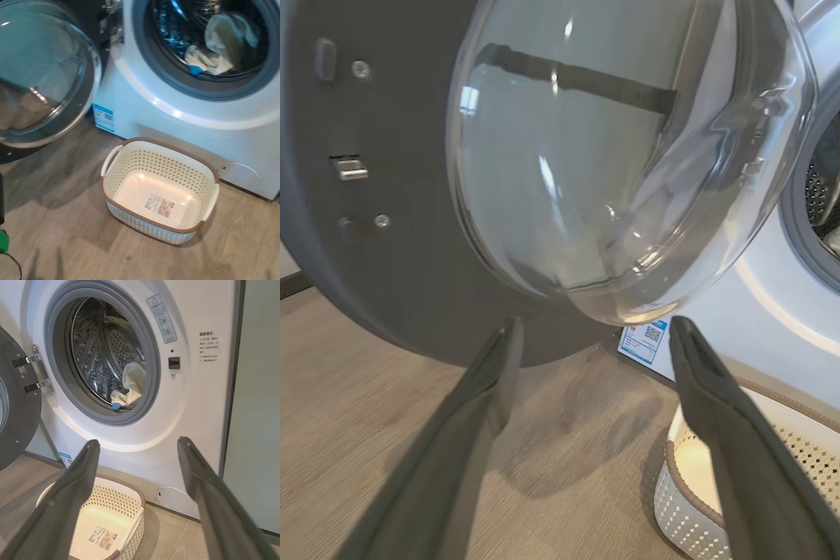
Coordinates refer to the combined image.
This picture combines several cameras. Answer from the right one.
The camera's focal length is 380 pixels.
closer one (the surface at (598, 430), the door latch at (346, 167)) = door latch at (346, 167)
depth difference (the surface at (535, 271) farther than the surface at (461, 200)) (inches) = 1.7
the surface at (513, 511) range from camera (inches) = 21.0
